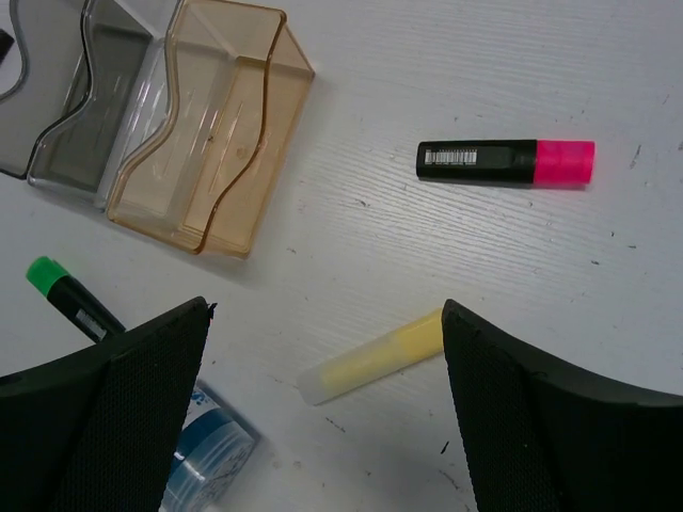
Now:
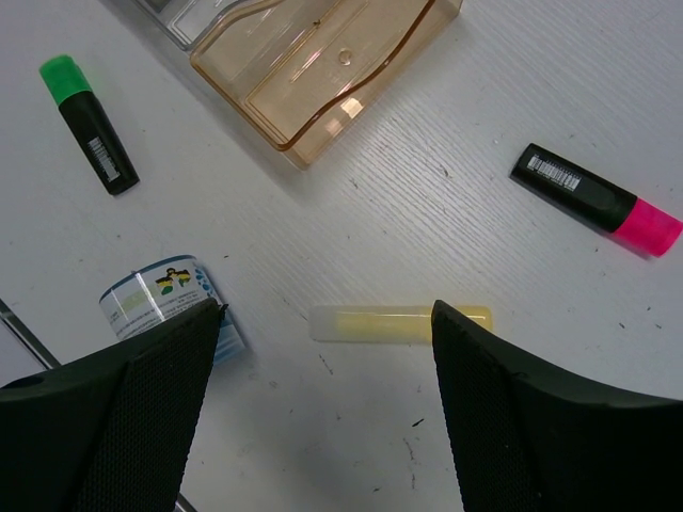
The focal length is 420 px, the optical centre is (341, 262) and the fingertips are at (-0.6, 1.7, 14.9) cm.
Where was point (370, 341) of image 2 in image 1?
[363, 385]
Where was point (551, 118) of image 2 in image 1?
[431, 113]
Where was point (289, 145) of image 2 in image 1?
[202, 246]
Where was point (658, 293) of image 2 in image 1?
[614, 215]
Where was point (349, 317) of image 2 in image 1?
[330, 370]
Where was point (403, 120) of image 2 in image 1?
[308, 177]
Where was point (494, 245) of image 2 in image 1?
[435, 245]
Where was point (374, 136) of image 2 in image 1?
[290, 202]
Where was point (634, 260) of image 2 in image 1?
[571, 196]
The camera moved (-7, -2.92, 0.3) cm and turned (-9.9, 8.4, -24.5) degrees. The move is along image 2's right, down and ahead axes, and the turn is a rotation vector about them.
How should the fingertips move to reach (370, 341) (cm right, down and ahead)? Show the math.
Match in image 1: (363, 385)
Lens distortion: small
With the camera's turn undone = (363, 385) rotated by (9.9, -8.4, 24.5) degrees = (266, 297)
Shift in x = 266 - 370 = -104 px
Pixels from centre = 266 - 341 = -75 px
Depth = (focal length * move right - pixels from centre * move ahead) / shift = (420 * (-7) - (-75) * 0.3) / (-104) = (-2940 - (-22.5)) / (-104) = -2917.5 / (-104) = 28.1 cm
Right of the camera = (x - centre x) * depth / focal length = (370 - 341) * 28.1 / 420 = 1.9 cm
Down from the camera = (y - centre y) * depth / focal length = (341 - 262) * 28.1 / 420 = 5.3 cm
Offset = (right, down, depth) - fingertips = (1.9, 5.3, 28.1) - (-0.6, 1.7, 14.9) = (2.5, 3.6, 13.2) cm
If I closed now, would that point be between the fingertips? no
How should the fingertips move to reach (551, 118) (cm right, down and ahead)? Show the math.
Match in image 1: (431, 113)
Lens distortion: small
With the camera's turn undone = (431, 113) rotated by (9.9, -8.4, 24.5) degrees = (445, 75)
Shift in x = 445 - 551 = -106 px
Pixels from centre = 445 - 341 = 104 px
Depth = (focal length * move right - pixels from centre * move ahead) / shift = (420 * (-7) - 104 * 0.3) / (-106) = (-2940 - 31.2) / (-106) = -2971.2 / (-106) = 28.0 cm
Right of the camera = (x - centre x) * depth / focal length = (551 - 341) * 28.0 / 420 = 14.0 cm
Down from the camera = (y - centre y) * depth / focal length = (118 - 262) * 28.0 / 420 = -9.6 cm
Offset = (right, down, depth) - fingertips = (14.0, -9.6, 28.0) - (-0.6, 1.7, 14.9) = (14.6, -11.3, 13.1) cm
If I closed now, would that point be between the fingertips? no
